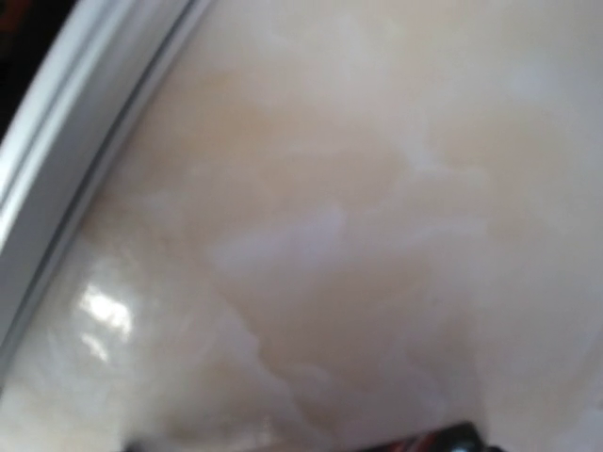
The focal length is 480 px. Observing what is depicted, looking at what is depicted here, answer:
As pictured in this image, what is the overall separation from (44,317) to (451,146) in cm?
8.0

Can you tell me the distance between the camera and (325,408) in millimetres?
89

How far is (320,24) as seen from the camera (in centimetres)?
7.2

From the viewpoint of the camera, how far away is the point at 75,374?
3.45 inches

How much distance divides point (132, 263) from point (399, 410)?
0.189ft

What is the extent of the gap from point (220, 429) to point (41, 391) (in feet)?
0.123

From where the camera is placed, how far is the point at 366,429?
91mm

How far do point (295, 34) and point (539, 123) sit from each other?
1.72 inches

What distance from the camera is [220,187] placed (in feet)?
0.258

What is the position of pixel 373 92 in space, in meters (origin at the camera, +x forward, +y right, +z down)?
(0.075, 0.012, -0.021)

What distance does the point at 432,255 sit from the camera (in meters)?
0.082

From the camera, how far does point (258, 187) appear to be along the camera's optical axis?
0.079m

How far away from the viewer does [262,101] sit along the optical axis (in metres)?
0.075

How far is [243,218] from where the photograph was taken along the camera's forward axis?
0.080 metres

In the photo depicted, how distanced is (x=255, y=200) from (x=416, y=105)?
0.100ft

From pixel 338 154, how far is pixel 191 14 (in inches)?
1.28

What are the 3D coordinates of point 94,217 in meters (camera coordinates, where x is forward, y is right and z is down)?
(0.080, -0.035, -0.001)

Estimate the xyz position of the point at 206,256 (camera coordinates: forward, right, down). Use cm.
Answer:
(8.2, -1.5, 0.5)
